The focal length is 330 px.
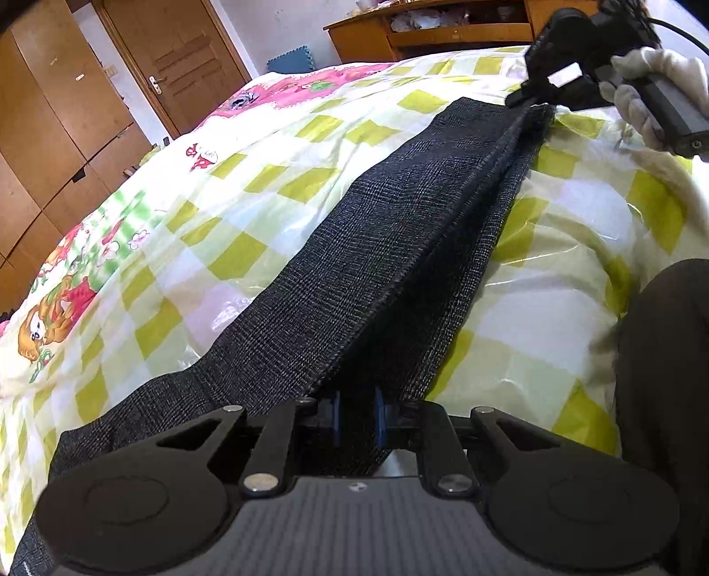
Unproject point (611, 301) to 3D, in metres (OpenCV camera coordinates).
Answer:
(0.145, -0.003, 0.149)

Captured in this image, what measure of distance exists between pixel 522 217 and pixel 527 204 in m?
0.01

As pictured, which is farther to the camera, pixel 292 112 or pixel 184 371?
pixel 292 112

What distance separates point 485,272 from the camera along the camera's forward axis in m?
0.18

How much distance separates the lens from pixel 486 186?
207mm

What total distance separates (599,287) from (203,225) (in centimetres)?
42.1

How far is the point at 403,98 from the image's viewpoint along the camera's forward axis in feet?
1.32

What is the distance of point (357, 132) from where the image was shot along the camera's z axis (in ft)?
1.21

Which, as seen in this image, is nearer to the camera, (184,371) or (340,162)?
(184,371)

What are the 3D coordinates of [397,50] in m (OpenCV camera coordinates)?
(0.155, -1.041, 1.039)

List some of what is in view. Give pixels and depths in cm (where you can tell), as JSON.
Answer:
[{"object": "dark-clothed leg", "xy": [665, 377]}, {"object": "door", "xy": [177, 66], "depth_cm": 180.2}, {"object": "wooden desk", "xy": [434, 31], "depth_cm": 84.5}]

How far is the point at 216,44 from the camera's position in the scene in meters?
1.92

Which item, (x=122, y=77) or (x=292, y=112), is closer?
(x=292, y=112)

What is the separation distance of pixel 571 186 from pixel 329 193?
22.0cm

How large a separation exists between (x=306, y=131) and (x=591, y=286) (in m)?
0.42

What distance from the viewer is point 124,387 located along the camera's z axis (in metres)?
0.24

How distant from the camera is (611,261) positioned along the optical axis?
15.6 cm

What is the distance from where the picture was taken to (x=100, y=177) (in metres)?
1.46
